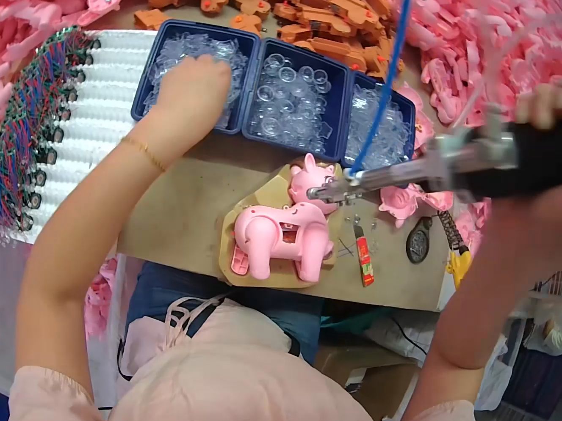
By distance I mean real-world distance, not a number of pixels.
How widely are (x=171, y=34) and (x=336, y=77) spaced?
0.848ft

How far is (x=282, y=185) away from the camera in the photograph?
1.097 feet

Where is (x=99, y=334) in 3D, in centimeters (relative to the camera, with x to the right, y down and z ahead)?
(-66.8, 45.9, 71.5)

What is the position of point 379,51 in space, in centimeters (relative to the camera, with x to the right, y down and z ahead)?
(19.8, -30.7, 40.8)

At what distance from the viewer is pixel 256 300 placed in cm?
46.0

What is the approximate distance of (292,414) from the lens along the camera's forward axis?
0.188 meters

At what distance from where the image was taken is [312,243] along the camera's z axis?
30.1cm

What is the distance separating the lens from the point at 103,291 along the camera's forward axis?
2.474ft

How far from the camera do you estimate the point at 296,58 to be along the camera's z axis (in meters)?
0.350

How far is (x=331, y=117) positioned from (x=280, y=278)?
25.1 cm

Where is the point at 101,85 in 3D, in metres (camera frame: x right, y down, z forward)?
(-0.250, -0.190, 0.279)

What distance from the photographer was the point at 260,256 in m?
0.277

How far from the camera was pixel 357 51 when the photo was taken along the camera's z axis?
0.387 m

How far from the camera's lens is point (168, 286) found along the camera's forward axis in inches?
15.69

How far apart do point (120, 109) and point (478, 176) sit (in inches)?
15.38
